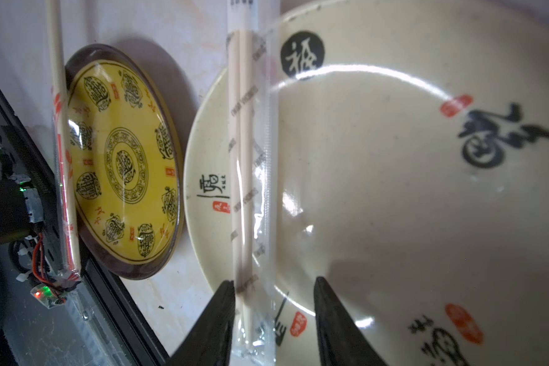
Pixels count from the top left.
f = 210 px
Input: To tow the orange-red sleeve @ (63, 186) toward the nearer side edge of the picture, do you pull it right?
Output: no
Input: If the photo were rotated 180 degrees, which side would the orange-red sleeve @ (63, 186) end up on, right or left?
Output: right
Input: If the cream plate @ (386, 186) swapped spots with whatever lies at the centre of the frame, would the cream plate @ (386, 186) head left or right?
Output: left
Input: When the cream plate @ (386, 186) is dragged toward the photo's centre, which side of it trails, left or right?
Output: right
